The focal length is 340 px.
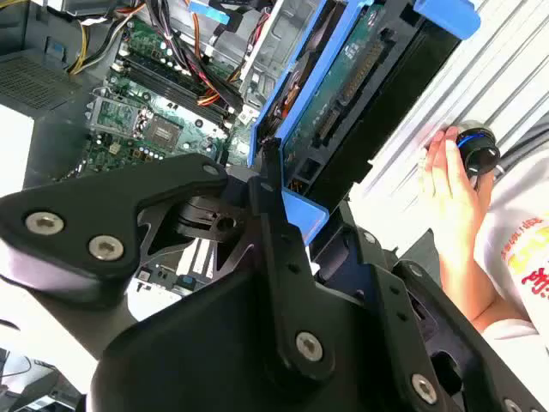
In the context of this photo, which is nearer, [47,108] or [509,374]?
[509,374]

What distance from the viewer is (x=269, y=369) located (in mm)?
62

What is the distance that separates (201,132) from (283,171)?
36.4cm

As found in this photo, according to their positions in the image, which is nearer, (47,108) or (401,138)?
(47,108)

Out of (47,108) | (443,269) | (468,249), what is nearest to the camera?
(47,108)

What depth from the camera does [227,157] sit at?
45.3 cm

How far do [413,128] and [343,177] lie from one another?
0.405 metres

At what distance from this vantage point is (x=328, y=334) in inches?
2.76

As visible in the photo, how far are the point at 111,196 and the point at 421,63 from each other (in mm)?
98

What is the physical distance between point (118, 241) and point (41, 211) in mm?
16

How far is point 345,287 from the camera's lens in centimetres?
11.3

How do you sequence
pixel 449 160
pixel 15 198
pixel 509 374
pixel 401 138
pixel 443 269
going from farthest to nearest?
pixel 443 269, pixel 401 138, pixel 449 160, pixel 509 374, pixel 15 198

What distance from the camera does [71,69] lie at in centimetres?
41.5

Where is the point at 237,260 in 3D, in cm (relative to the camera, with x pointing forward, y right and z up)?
(10.0, -1.0, -1.6)

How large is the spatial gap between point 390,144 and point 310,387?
48.0 cm

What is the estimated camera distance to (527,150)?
61.9 cm

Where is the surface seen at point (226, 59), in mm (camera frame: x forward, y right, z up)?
(429, -59, 183)

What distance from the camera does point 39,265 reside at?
5.8cm

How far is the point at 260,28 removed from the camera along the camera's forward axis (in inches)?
13.67

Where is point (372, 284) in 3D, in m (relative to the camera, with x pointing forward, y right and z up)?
(0.094, 0.028, -0.022)

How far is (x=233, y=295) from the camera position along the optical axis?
0.075m

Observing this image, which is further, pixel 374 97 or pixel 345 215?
pixel 345 215

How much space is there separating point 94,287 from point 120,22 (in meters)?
0.425
